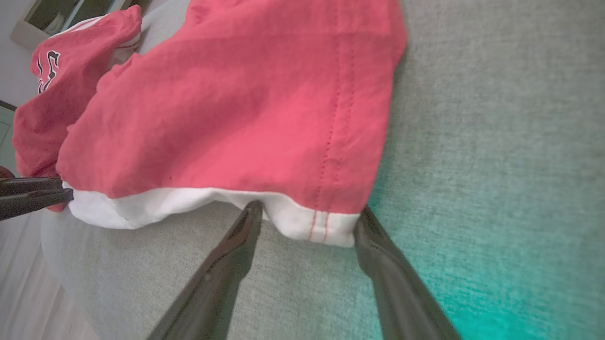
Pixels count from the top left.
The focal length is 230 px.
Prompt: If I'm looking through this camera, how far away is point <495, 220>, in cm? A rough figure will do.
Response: 8 cm

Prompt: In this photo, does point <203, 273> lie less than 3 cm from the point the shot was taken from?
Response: no

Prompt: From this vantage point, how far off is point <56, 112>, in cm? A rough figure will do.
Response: 25 cm

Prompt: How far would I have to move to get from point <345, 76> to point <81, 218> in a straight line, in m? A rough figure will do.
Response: 0.24 m

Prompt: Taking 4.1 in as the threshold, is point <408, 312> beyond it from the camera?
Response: no

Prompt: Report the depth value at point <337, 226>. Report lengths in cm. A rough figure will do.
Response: 9 cm

